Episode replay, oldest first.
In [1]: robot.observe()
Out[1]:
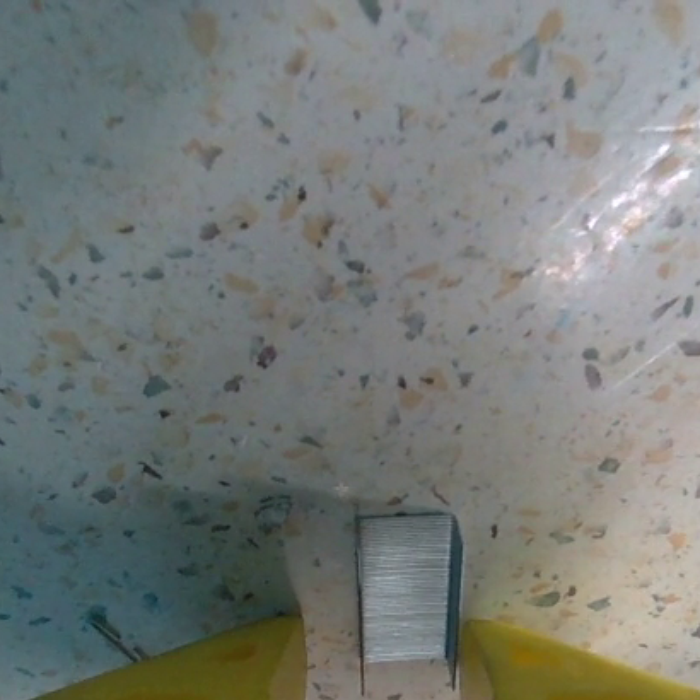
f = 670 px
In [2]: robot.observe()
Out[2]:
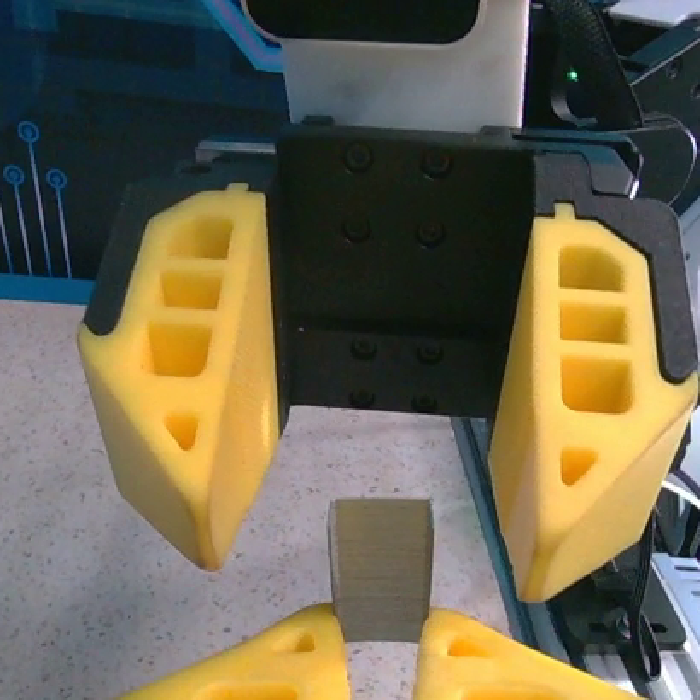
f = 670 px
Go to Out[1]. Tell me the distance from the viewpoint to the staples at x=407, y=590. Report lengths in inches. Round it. 3 inches.
